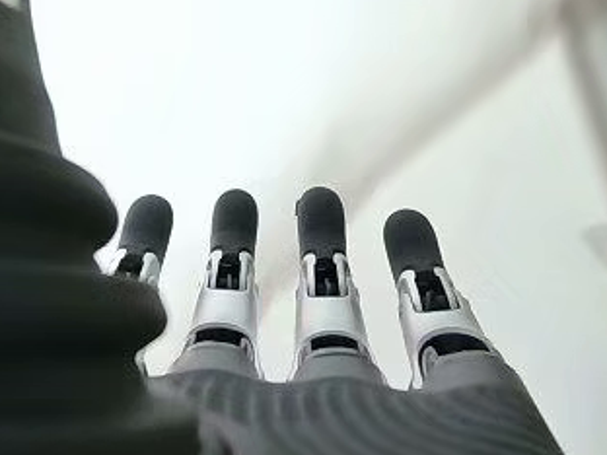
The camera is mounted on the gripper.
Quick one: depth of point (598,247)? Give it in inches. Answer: 14.4 inches
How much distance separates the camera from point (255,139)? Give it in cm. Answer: 43.2 centimeters
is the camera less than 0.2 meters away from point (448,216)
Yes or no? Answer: no
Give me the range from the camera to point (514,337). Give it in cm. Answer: 41.2 centimeters
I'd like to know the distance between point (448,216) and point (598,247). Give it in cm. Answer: 9.0 centimeters
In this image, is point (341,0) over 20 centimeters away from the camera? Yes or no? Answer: yes
